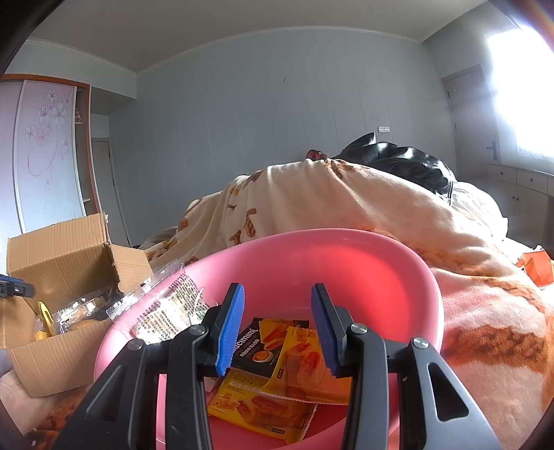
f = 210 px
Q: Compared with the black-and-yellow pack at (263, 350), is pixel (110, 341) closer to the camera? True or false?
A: True.
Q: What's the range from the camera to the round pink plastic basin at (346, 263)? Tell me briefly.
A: About 24.8 cm from the camera.
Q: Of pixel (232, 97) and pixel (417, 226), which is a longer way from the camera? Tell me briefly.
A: It's pixel (232, 97).
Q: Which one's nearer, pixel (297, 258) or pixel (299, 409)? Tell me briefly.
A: It looks like pixel (299, 409) is nearer.
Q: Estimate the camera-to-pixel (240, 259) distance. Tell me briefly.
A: About 31.1 cm.
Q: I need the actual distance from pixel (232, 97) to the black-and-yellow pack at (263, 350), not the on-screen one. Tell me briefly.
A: Looks like 283.0 cm.
